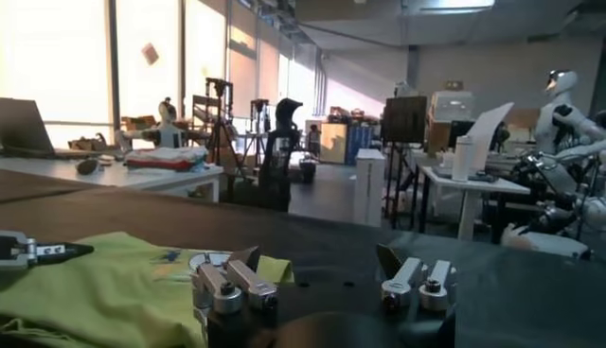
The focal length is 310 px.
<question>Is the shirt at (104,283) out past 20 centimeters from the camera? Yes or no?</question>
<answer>Yes</answer>
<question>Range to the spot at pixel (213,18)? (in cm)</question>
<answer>563</answer>
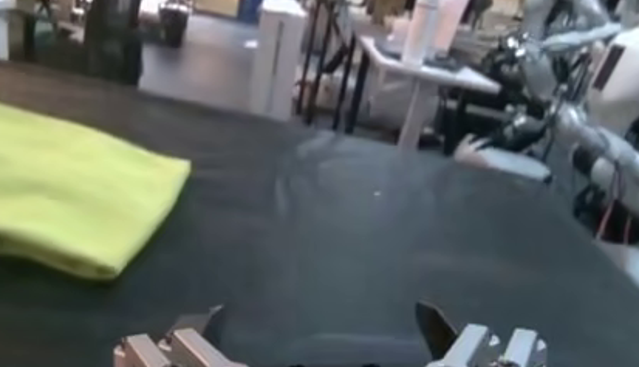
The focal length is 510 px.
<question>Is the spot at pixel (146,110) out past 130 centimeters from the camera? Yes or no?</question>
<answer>No</answer>
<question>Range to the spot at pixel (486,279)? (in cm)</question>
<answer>45</answer>
